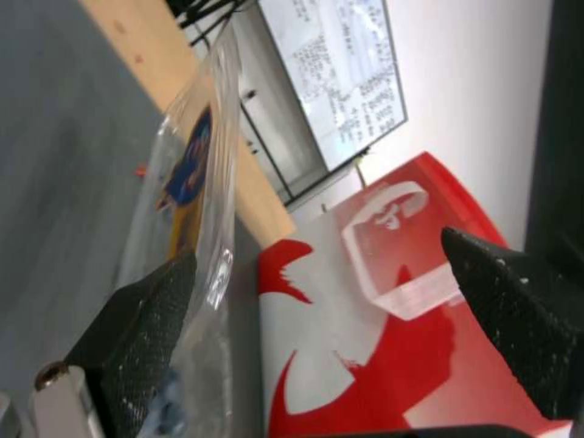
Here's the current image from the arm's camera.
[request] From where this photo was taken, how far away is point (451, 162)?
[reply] 3347 mm or so.
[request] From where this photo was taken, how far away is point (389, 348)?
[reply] 292 mm or so.
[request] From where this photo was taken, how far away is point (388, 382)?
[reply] 279 mm or so.
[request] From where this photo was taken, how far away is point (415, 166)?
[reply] 398 mm or so.
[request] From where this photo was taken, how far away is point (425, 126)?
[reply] 3067 mm or so.
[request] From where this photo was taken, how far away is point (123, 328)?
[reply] 74 mm or so.
